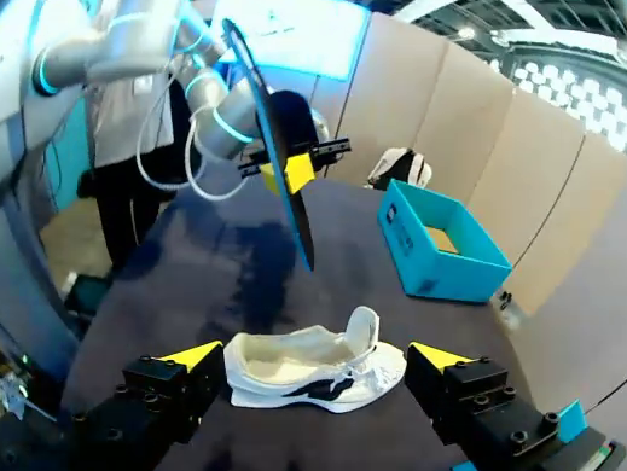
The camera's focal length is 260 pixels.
<question>Depth-wise, which is further back, point (378, 443) or point (534, 246)? Answer in a sentence.</question>
<answer>In terms of distance to the camera, between point (378, 443) and point (534, 246) the larger belongs to point (534, 246).</answer>
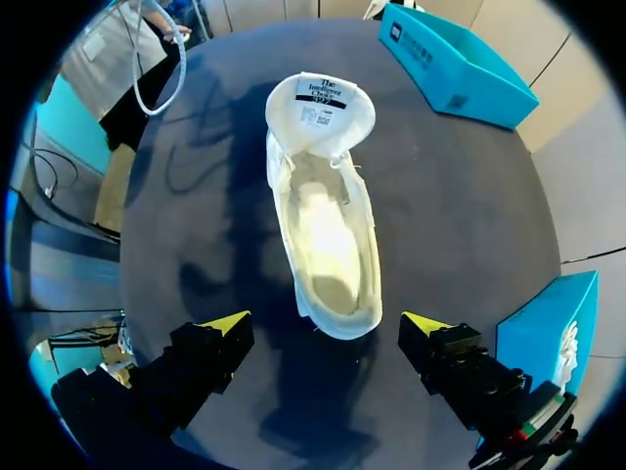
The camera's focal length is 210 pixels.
<question>Depth-wise, which is further back, point (175, 124) or point (284, 334)? Answer in a sentence.</question>
<answer>In terms of distance to the camera, between point (175, 124) and point (284, 334) the larger belongs to point (175, 124).</answer>
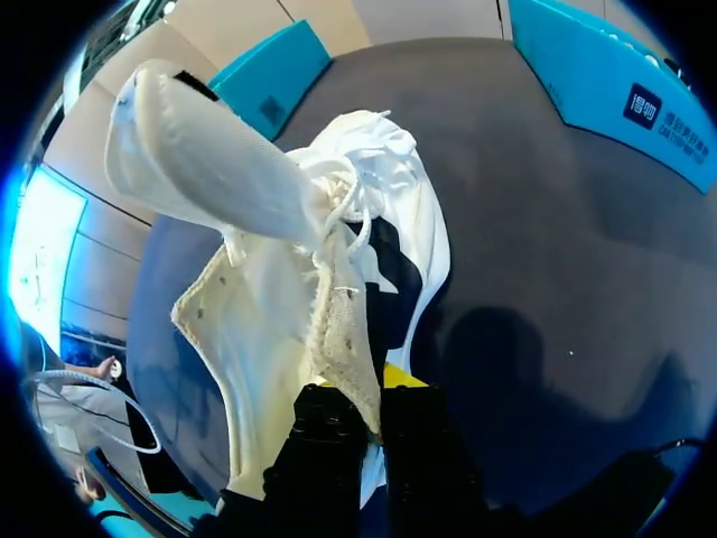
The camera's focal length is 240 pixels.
<question>Depth-wise, which is further back, point (199, 269) or point (476, 224)? Answer in a sentence.</question>
<answer>In terms of distance to the camera, between point (199, 269) and point (476, 224) the larger belongs to point (199, 269).</answer>
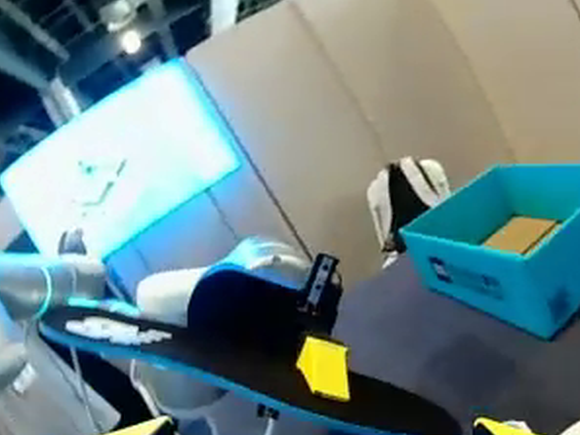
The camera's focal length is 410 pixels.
<question>Depth-wise, which is further back, point (485, 334) or the insole located at (260, 371)? Answer in a sentence.</question>
<answer>In terms of distance to the camera, between point (485, 334) and the insole located at (260, 371) the larger belongs to point (485, 334).</answer>
